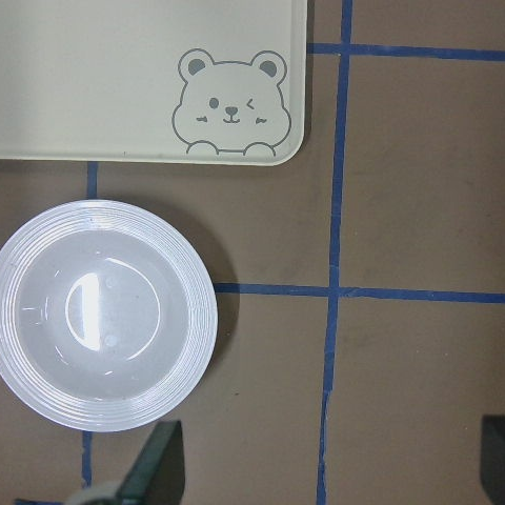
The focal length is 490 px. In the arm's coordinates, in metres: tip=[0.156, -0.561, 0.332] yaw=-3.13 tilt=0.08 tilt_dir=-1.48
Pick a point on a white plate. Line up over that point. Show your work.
White plate: pixel (102, 312)
Going straight down, the gripper lands at: (308, 306)
Error right in the image ≈ -0.208 m
Error up in the image ≈ -0.003 m
Image right, in the arm's axes = (cos(yaw), sin(yaw)) = (cos(-3.13), sin(-3.13)) = (-1.000, -0.012)
Image up, in the arm's axes = (-sin(yaw), cos(yaw)) = (0.012, -1.000)
Move = error right · image right + error up · image up = -0.208 · (-1.000, -0.012) + (-0.003) · (0.012, -1.000) = (0.208, 0.005) m
Target = tip + move = (0.156, -0.561) + (0.208, 0.005) = (0.364, -0.556) m
Distance to move = √(0.208² + 0.005²) = 0.208 m
Lined up before the move (within 0.02 m)? 0.208 ≥ 0.02, so no
